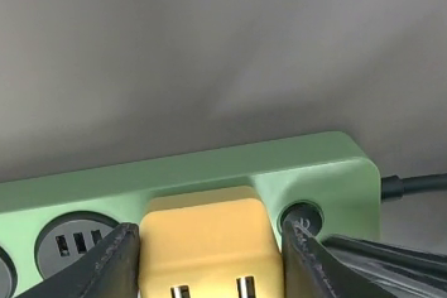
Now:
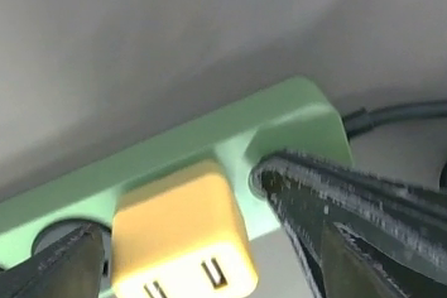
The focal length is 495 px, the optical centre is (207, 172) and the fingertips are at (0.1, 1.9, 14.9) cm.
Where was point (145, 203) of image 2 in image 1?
[178, 213]
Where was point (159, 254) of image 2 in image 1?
[193, 261]
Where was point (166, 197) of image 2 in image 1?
[201, 211]
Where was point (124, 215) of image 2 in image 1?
[153, 219]
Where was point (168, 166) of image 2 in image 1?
[202, 183]
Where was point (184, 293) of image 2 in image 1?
out of view
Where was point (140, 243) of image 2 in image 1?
[172, 247]
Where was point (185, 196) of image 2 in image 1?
[222, 214]
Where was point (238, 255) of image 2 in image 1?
[273, 280]
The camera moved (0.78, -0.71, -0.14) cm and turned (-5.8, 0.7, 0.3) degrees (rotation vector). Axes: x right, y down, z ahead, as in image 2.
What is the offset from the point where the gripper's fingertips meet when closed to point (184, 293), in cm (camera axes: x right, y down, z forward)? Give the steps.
Match in image 1: out of view, so can't triangulate
Depth ≈ 14.4 cm
Right of the camera = (x − centre x) × depth ÷ focal length = (184 − 207) × 14.4 ÷ 495 = -0.7 cm
Down from the camera = (y − centre y) × depth ÷ focal length = (293 − 172) × 14.4 ÷ 495 = 3.5 cm
Offset = (right, down, depth) − fingertips = (-0.7, 3.5, 14.4) − (0.1, 1.9, 14.9) = (-0.8, 1.6, -0.5) cm
If I closed now, would that point be between the fingertips? yes
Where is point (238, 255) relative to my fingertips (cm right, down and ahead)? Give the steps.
Match in image 1: (273, 280)
Lens distortion: small
Without the rotation = (273, 280) rotated by (5.8, -0.7, -0.3) degrees = (266, 228)
Disparity in x = 266 − 238 = 28 px
Pixels from centre = 266 − 207 = 59 px
Depth = (focal length × move right − pixels from centre × move ahead) ÷ disparity = (495 × 0.78 − 59 × (-0.14)) ÷ 28 = (386.1 − (-8.26)) ÷ 28 = 394.36 ÷ 28 = 14.1 cm
Right of the camera = (x − centre x) × depth ÷ focal length = (238 − 207) × 14.1 ÷ 495 = 0.9 cm
Down from the camera = (y − centre y) × depth ÷ focal length = (255 − 172) × 14.1 ÷ 495 = 2.4 cm
Offset = (right, down, depth) − fingertips = (0.9, 2.4, 14.1) − (0.1, 1.9, 14.9) = (0.8, 0.5, -0.8) cm
If I closed now, would that point be between the fingertips? yes
